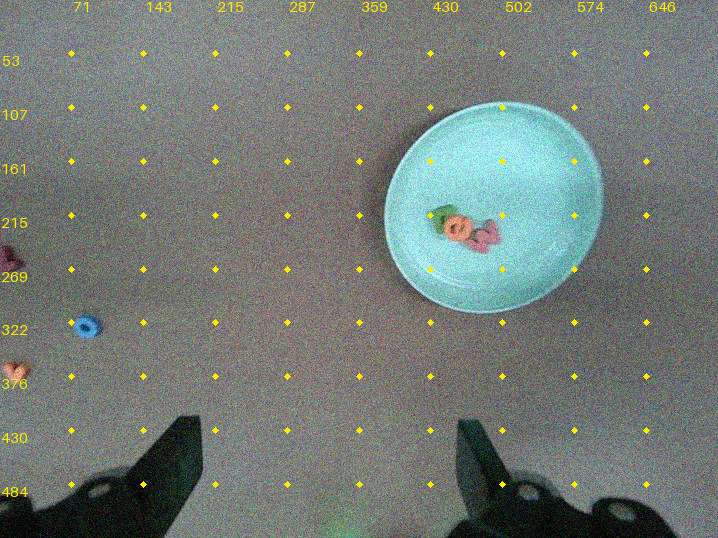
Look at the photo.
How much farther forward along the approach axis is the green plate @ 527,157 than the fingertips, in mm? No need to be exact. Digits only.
247

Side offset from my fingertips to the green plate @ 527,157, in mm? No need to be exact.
right by 165

